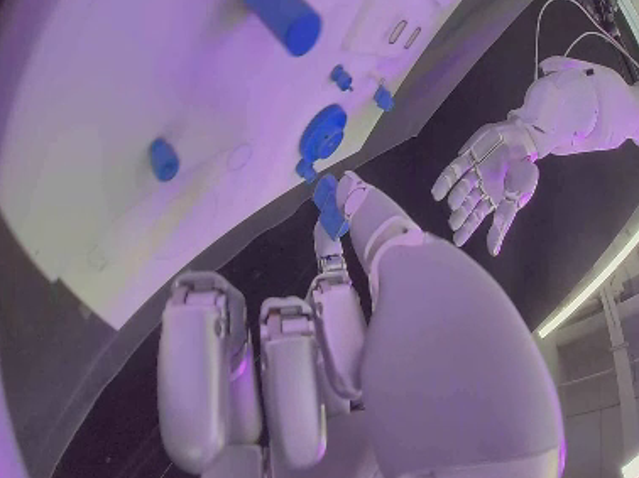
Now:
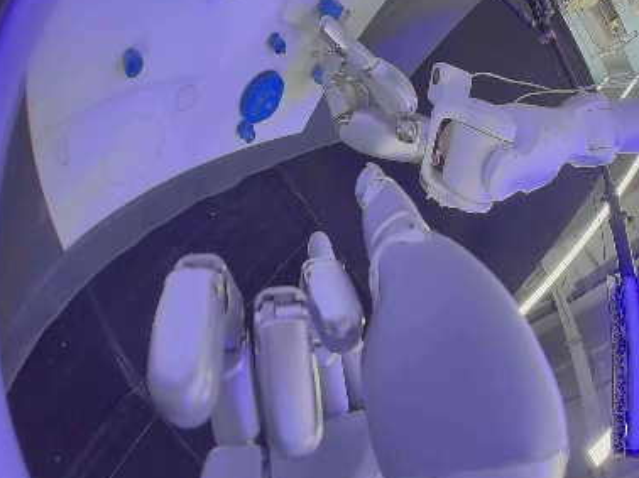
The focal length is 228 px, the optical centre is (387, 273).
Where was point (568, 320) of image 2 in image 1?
[614, 323]
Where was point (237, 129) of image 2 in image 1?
[296, 168]
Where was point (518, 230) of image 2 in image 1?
[570, 234]
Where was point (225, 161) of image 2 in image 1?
[283, 198]
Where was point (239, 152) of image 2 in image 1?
[296, 188]
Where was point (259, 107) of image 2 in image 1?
[321, 147]
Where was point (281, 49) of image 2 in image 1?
[347, 86]
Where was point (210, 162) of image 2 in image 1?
[268, 204]
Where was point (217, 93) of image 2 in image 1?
[274, 141]
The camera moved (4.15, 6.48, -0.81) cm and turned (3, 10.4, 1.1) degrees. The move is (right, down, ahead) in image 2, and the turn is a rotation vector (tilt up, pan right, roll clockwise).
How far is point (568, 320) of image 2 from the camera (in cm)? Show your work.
Same point in image 1: (614, 323)
Lens distortion: too large to triangulate
Depth by eye ≈ 210.0 cm
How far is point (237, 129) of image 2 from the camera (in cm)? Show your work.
Same point in image 1: (296, 168)
Lens distortion: too large to triangulate
Depth by eye ≈ 23.0 cm
